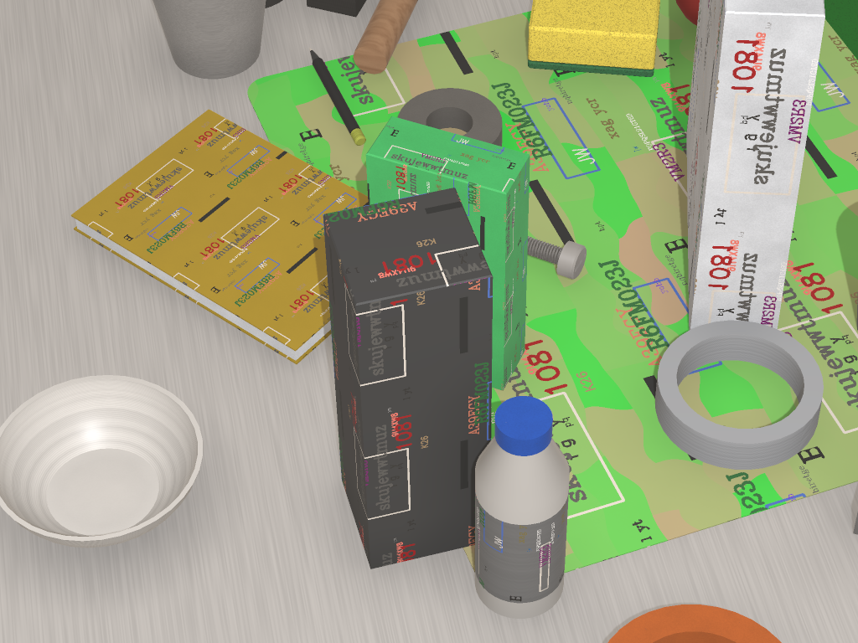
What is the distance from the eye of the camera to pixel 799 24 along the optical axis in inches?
44.91

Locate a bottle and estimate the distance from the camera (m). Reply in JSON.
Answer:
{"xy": [521, 512], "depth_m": 1.117}

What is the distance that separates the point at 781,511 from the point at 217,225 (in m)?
0.412

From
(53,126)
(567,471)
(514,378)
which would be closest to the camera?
(567,471)

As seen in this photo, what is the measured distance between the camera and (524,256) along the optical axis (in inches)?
49.42

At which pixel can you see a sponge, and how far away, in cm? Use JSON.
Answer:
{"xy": [594, 36], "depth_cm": 148.0}

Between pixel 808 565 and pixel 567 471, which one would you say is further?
pixel 808 565

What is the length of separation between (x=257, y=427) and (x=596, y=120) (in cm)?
35.1

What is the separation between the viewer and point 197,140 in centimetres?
144.3

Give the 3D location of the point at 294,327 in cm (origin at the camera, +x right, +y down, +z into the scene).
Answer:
(-8.4, 0.4, 132.2)

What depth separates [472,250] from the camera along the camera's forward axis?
1076 mm

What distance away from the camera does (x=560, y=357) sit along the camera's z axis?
132.0 cm

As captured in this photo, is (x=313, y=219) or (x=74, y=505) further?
(x=313, y=219)

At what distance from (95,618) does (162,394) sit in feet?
0.466

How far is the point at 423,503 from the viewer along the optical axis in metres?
1.180

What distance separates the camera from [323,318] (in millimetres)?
1327

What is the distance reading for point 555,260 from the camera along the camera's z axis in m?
1.363

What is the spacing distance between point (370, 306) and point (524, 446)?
112mm

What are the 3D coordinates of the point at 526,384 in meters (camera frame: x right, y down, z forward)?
(0.060, 0.039, 1.305)
